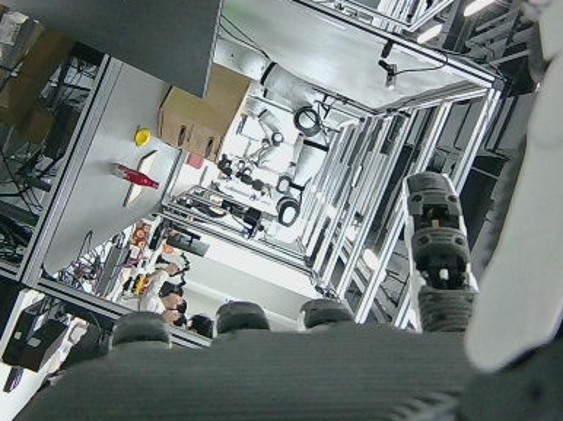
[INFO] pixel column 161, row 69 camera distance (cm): 87.7
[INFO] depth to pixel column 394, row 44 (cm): 214.5
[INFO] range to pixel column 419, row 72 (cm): 240.1
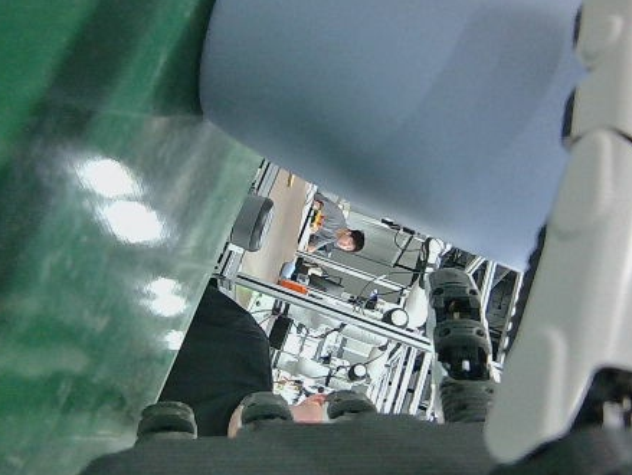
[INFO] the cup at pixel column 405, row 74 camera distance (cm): 15.4
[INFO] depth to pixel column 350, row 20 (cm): 15.9
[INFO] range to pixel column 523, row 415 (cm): 7.3
